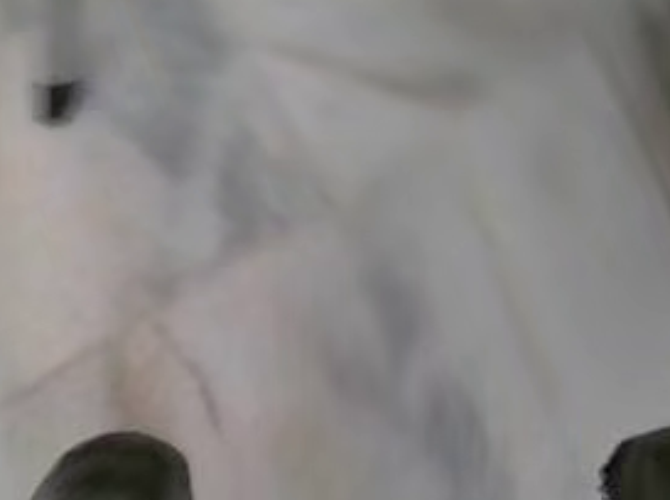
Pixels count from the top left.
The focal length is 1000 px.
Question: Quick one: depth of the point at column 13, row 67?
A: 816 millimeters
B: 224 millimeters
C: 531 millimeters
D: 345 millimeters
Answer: A

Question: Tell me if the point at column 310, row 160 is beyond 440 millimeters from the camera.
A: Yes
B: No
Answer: A

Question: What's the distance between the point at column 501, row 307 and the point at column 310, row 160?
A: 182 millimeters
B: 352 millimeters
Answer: A

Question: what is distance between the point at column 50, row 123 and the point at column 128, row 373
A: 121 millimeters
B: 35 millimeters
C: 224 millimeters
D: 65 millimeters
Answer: C

